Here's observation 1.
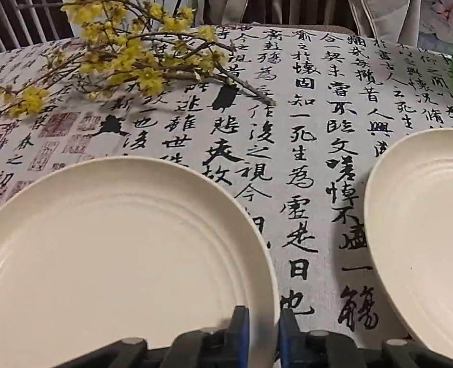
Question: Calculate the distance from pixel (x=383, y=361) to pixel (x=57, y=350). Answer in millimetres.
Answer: roughly 152 mm

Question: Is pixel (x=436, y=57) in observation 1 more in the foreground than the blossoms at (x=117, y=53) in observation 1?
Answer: no

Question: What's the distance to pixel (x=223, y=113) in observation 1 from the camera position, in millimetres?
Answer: roughly 306 mm

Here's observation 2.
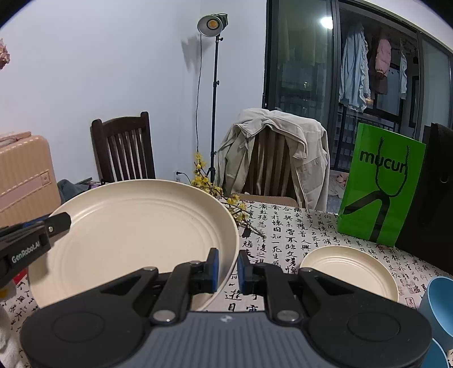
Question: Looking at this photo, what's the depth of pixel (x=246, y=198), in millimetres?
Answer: roughly 1160 mm

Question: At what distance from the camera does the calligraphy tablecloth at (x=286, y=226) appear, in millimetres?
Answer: roughly 518 mm

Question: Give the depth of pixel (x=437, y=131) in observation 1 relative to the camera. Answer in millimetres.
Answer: roughly 235 mm

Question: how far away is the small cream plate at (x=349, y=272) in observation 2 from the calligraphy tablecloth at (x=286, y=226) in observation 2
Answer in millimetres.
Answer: roughly 204 mm

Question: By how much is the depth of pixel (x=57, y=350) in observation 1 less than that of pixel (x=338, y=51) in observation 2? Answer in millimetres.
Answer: 1233 mm

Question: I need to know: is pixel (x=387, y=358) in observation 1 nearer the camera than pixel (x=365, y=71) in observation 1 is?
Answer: yes

